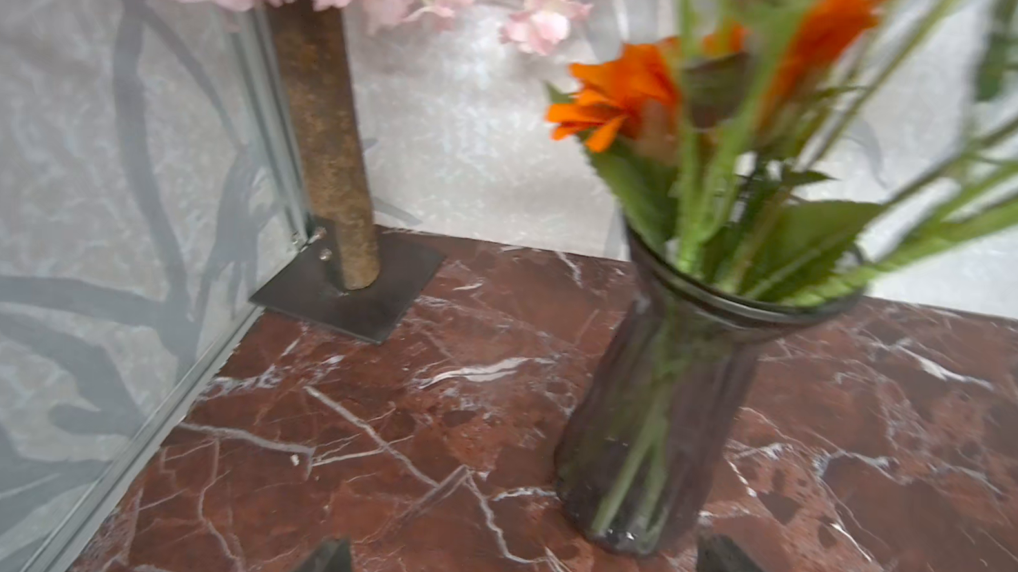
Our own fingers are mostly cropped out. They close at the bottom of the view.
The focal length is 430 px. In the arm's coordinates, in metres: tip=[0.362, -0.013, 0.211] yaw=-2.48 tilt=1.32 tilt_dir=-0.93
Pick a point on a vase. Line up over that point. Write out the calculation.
Vase: pixel (657, 411)
Going straight down, the gripper lands: below the picture
Error right in the picture ≈ 0.072 m
Error up in the picture ≈ 0.093 m
Picture right, in the arm's axes = (cos(yaw), sin(yaw)) = (cos(-2.48), sin(-2.48)) = (-0.789, -0.614)
Picture up, in the arm's axes = (-sin(yaw), cos(yaw)) = (0.614, -0.789)
Move = error right × picture right + error up × picture up = 0.072 × (-0.789, -0.614) + 0.093 × (0.614, -0.789) = (0.000, -0.118) m
Target = tip + move = (0.362, -0.013) + (0.000, -0.118) = (0.362, -0.131) m
Distance to move = √(0.000² + (-0.118)²) = 0.118 m
Lined up already (within 0.02 m)? 0.118 ≥ 0.02, so no
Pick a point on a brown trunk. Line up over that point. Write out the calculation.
Brown trunk: pixel (325, 144)
Going straight down, the gripper lands: below the picture
Error right in the picture ≈ -0.153 m
Error up in the picture ≈ 0.299 m
Picture right, in the arm's axes = (cos(yaw), sin(yaw)) = (cos(-2.48), sin(-2.48)) = (-0.789, -0.614)
Picture up, in the arm's axes = (-sin(yaw), cos(yaw)) = (0.614, -0.789)
Move = error right × picture right + error up × picture up = -0.153 × (-0.789, -0.614) + 0.299 × (0.614, -0.789) = (0.304, -0.142) m
Target = tip + move = (0.362, -0.013) + (0.304, -0.142) = (0.666, -0.155) m
Distance to move = √(0.304² + (-0.142)²) = 0.336 m
Lined up already (within 0.02 m)? 0.336 ≥ 0.02, so no
